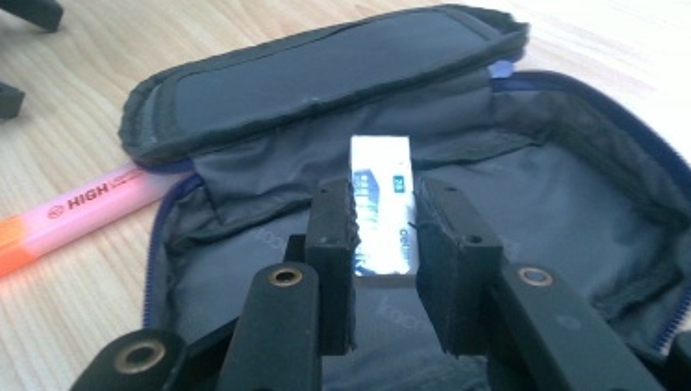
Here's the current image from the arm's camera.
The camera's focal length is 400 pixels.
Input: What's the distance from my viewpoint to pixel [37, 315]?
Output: around 6.9 inches
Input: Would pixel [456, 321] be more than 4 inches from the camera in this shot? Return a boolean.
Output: false
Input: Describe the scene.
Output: A dark gripper holds a small white and blue block over an open grey zippered pouch. The pouch lies on a light wood-grain surface, with a pink and orange pen-like item partly beside it on the left.
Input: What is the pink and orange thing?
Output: It looks like a highlighter pen.
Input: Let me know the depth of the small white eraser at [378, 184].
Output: around 4.4 inches
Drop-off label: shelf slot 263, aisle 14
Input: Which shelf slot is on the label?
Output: The label says shelf slot 263.
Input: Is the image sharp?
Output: Slightly soft, with bright glare.
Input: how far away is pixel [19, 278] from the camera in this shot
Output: around 7.4 inches
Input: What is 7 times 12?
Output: 7 times 12 is 84.
